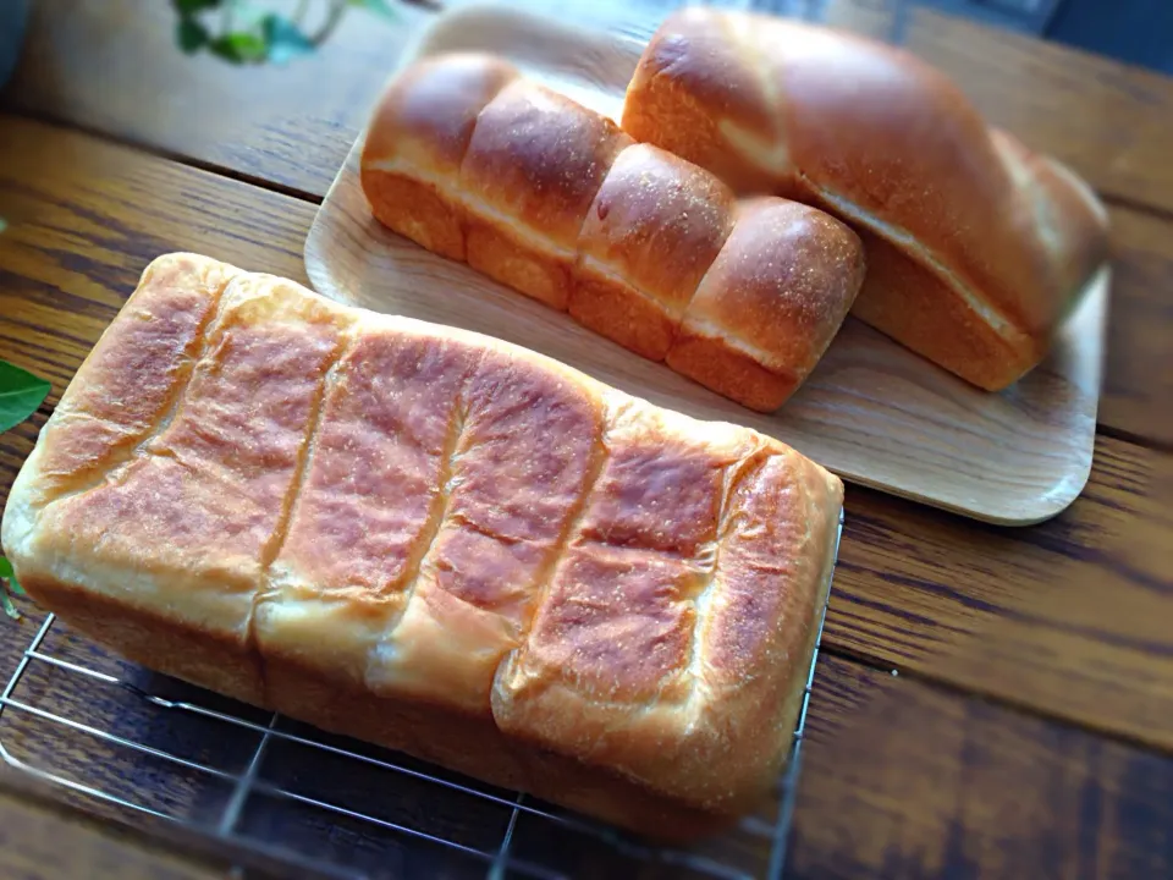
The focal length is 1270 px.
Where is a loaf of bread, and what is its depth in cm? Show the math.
Pixel: (610, 226)
Edge pixels: (375, 113), (833, 333)
Size in the image = √((833 - 375)² + (333 - 113)²) = 508 px
Actual size ≈ 19.0 cm
Depth = focal length × actual size / size in the image = 1270 × 19.0 / 508 = 47.5 cm
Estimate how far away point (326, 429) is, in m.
0.400
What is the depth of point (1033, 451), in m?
0.471
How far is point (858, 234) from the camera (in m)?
0.464
